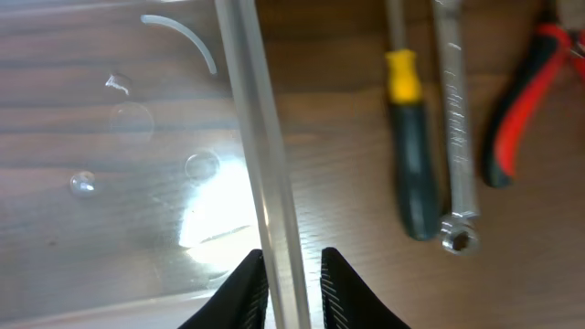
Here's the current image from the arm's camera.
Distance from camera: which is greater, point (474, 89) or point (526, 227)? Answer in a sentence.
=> The more distant is point (526, 227).
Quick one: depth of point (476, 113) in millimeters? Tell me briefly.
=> Roughly 158 mm from the viewpoint.
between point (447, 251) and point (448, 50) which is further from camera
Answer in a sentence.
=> That's point (447, 251).
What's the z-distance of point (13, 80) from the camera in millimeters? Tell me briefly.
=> Around 136 mm.
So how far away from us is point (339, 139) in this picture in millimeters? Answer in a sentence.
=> It's 156 mm away.
